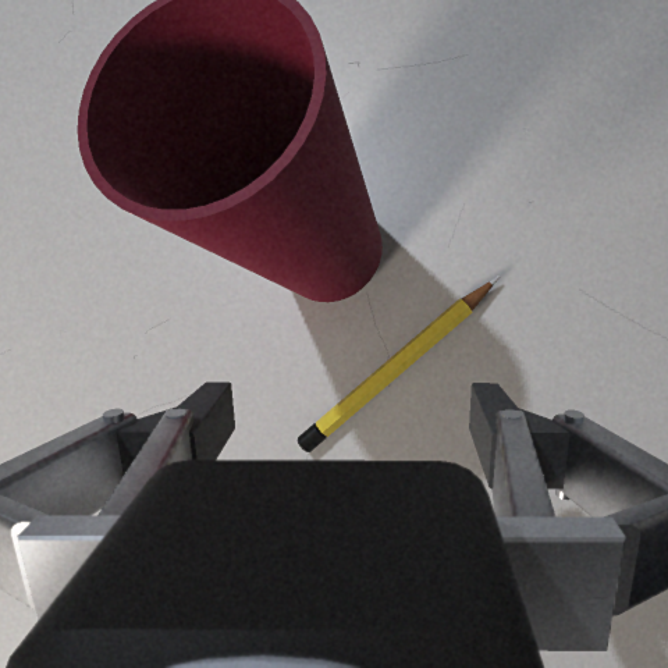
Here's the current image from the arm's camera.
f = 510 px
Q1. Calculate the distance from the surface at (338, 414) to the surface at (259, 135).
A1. 11.4 cm

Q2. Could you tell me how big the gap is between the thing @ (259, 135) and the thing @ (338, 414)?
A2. 3.4 cm

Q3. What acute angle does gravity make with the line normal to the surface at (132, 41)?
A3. 83 degrees

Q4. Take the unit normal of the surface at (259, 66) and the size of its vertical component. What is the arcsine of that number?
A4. 5 degrees

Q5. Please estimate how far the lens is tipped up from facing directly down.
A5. 22 degrees

